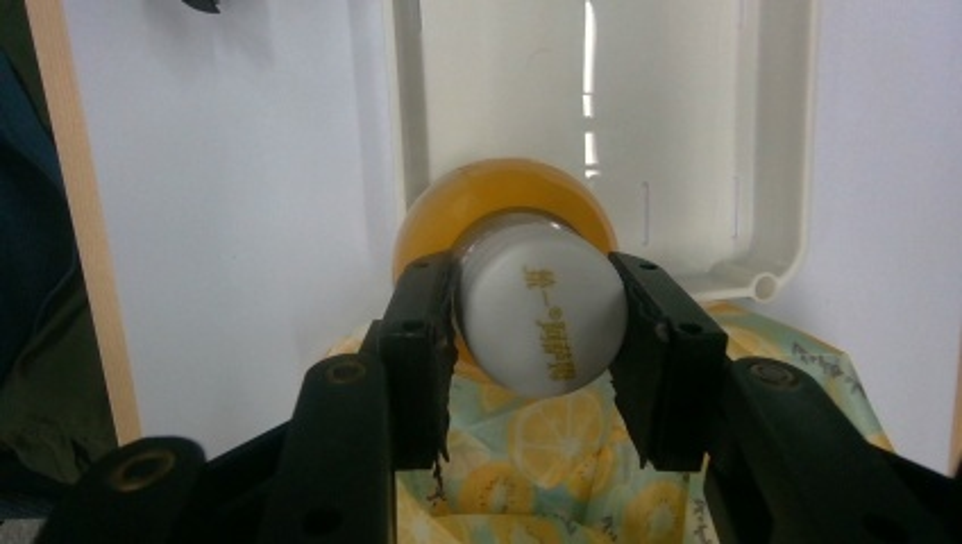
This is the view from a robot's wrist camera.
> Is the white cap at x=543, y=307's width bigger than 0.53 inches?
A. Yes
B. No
A
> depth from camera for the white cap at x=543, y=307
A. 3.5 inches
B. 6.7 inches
A
